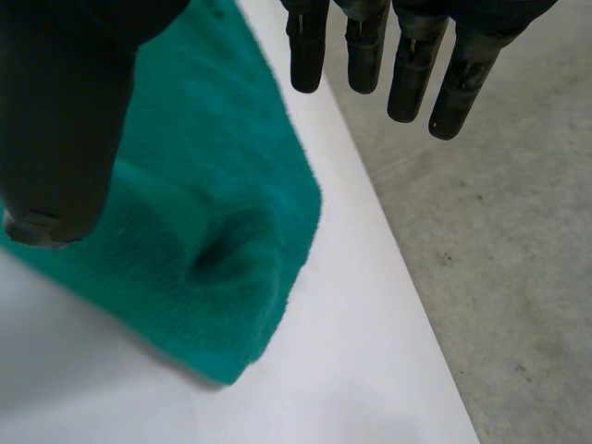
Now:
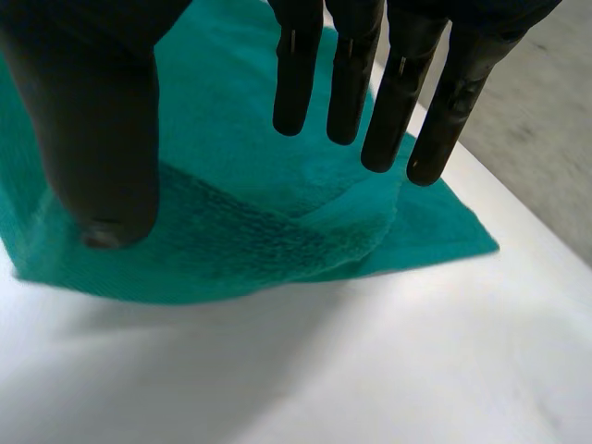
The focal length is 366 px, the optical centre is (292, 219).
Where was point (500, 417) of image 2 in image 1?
out of view
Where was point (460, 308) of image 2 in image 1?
[340, 401]
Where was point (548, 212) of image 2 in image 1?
[442, 328]
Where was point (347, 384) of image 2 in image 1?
out of view
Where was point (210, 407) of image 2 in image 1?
out of view
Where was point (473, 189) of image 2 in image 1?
[390, 292]
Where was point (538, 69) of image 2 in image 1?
[472, 214]
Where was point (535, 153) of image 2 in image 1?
[448, 277]
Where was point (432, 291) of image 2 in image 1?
[324, 382]
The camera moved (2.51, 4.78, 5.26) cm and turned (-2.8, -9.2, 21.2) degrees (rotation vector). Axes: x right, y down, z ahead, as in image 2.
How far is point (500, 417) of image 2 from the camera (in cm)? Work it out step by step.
Same point in image 1: out of view, so can't triangulate
Depth by eye ≈ 21.4 cm
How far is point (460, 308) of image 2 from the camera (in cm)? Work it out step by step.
Same point in image 1: (340, 401)
Lens distortion: small
Corrected for the turn = (340, 401) rotated by (2.8, 9.2, -21.2) degrees = (461, 347)
Disparity in y = 347 − 308 = 39 px
Pixels from centre = 347 − 219 = 128 px
Depth = (focal length × move down − pixels from centre × move ahead) / disparity = (366 × 4.78 − 128 × 5.26) / 39 = (1749.48 − 673.28) / 39 = 1076.2 / 39 = 27.6 cm
